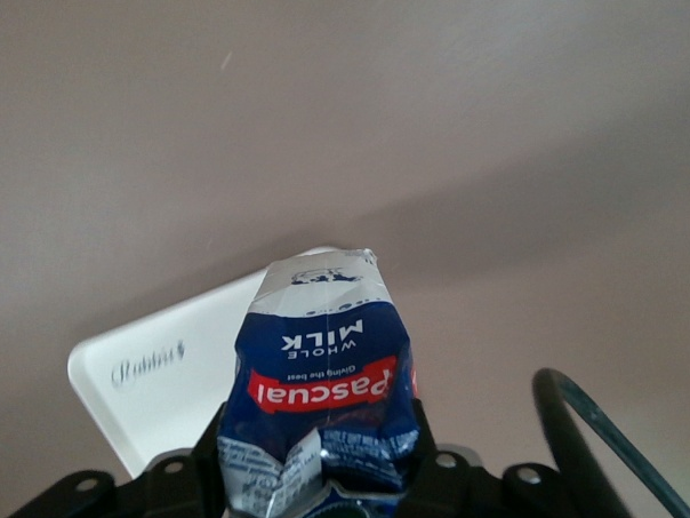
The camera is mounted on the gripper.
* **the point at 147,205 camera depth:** 40 cm
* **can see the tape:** N
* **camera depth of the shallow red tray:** No shallow red tray in this image
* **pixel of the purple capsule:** No purple capsule in this image
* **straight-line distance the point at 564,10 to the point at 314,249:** 29 cm
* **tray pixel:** 152,376
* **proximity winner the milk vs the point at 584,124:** The milk
